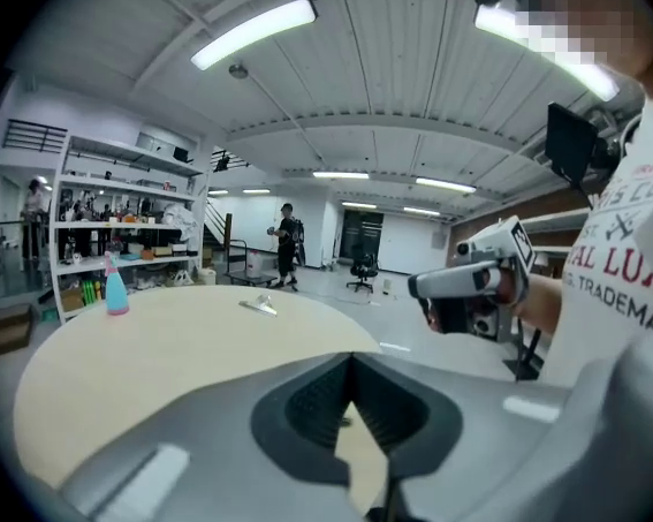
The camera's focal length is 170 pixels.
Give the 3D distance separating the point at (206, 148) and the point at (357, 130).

It comes to 6.8 ft.

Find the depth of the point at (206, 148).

I'd say 6.4 ft.

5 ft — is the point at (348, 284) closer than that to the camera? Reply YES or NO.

NO

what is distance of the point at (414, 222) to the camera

I'd say 12.5 ft.

